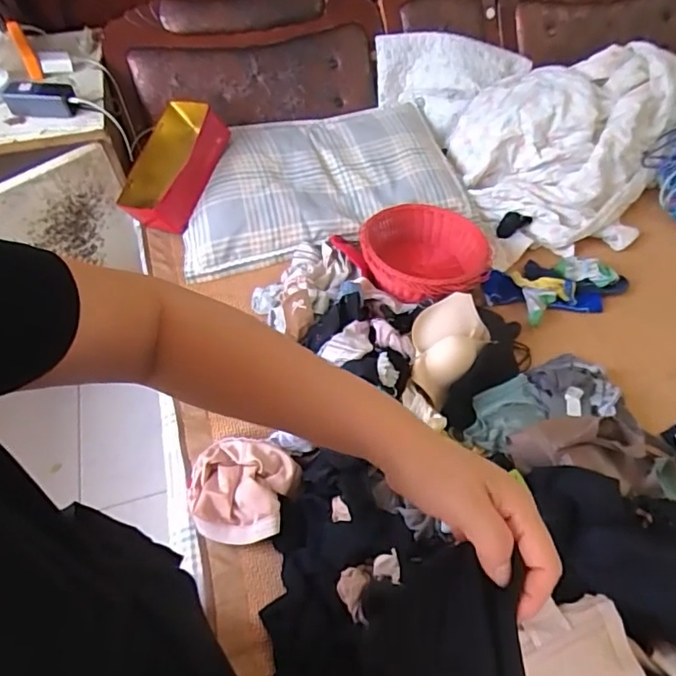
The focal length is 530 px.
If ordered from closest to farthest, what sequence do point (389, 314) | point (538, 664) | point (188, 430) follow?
point (538, 664)
point (188, 430)
point (389, 314)

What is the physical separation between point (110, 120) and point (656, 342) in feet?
4.043

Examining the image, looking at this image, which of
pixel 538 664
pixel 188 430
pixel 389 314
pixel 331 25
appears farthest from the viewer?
pixel 331 25

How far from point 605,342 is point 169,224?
3.211ft

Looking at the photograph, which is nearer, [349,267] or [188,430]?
[188,430]

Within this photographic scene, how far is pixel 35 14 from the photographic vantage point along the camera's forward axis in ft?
4.170

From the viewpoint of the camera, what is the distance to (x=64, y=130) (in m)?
1.089

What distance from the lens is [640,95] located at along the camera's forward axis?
1247mm

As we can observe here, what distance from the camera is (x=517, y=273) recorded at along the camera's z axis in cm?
115.0

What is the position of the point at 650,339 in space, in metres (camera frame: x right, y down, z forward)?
(0.651, 0.002, 1.091)

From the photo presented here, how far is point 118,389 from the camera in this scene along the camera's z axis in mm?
1284

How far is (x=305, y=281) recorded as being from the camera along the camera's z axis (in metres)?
1.086

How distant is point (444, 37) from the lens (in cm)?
133.0

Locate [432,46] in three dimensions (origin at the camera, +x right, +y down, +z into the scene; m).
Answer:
(0.244, -0.752, 1.351)

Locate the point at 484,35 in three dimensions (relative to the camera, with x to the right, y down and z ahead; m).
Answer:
(0.407, -0.840, 1.449)

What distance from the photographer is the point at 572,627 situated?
0.673 meters

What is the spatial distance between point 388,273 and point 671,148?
2.872ft

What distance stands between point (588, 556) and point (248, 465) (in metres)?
0.529

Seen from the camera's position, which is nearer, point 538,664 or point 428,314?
point 538,664

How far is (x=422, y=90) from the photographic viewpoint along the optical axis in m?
1.398

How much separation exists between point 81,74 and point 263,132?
42.0 centimetres

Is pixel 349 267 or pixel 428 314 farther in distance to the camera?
pixel 349 267

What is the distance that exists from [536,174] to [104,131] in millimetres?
992
